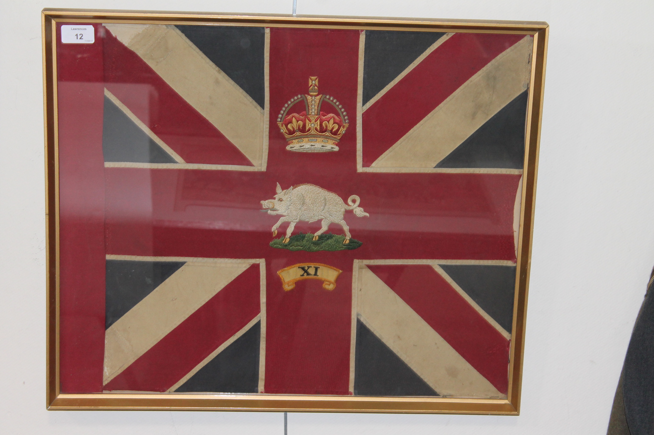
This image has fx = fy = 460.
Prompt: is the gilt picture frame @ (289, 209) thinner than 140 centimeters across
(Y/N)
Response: Y

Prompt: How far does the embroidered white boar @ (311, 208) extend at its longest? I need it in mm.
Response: Physically, the embroidered white boar @ (311, 208) is about 152 millimeters in length.

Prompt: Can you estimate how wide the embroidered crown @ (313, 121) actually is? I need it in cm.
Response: Width-wise, the embroidered crown @ (313, 121) comes in at 9.0 centimeters.

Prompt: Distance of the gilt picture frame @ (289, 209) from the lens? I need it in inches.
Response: Seen from the camera, the gilt picture frame @ (289, 209) lies at a depth of 25.7 inches.

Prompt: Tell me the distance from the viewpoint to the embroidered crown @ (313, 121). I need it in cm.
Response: Seen from the camera, the embroidered crown @ (313, 121) lies at a depth of 63.7 centimeters.

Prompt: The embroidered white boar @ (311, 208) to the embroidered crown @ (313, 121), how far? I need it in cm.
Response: The 3D distance between the embroidered white boar @ (311, 208) and the embroidered crown @ (313, 121) comes to 12.0 centimeters.

